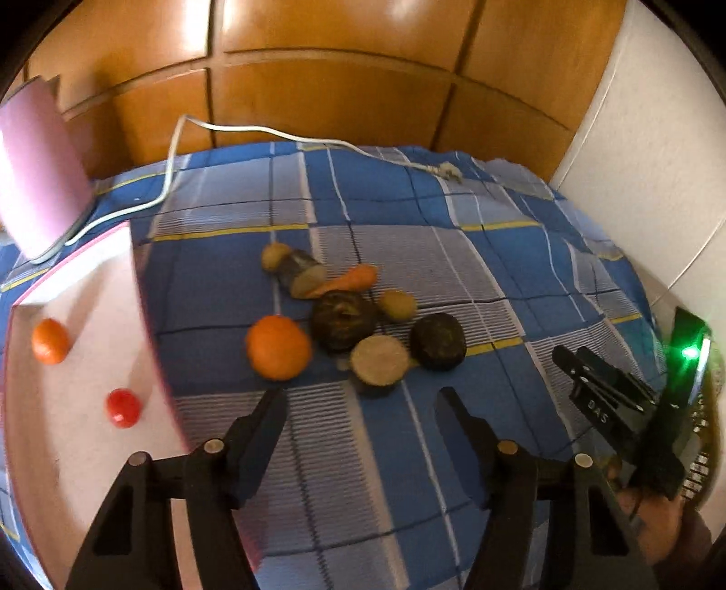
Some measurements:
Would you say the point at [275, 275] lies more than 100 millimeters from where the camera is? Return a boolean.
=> true
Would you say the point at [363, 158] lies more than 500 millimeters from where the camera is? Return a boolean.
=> false
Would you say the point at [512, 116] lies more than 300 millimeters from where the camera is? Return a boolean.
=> true
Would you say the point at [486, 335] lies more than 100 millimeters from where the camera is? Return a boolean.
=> true
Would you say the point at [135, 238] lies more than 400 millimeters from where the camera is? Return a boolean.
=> false
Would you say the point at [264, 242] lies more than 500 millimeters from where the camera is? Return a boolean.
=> false
